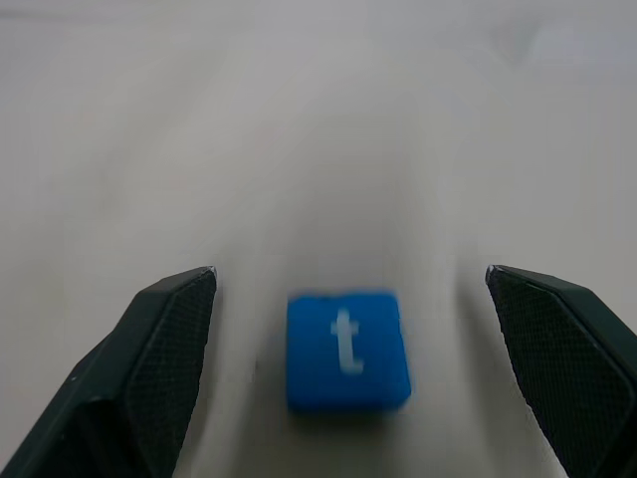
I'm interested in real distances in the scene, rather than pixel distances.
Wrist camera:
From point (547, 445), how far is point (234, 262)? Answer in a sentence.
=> I'd say 3.7 in.
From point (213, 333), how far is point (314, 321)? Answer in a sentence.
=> I'd say 1.1 in.
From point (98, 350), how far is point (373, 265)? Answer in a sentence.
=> I'd say 3.2 in.
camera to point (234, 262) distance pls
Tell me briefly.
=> Around 4.8 in.
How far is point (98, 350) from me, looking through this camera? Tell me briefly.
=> About 2.4 in.
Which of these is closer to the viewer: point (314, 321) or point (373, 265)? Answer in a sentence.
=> Point (314, 321) is nearer.
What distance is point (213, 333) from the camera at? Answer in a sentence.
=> I'd estimate 4.2 in.
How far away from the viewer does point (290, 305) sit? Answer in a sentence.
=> I'd estimate 4.0 in.
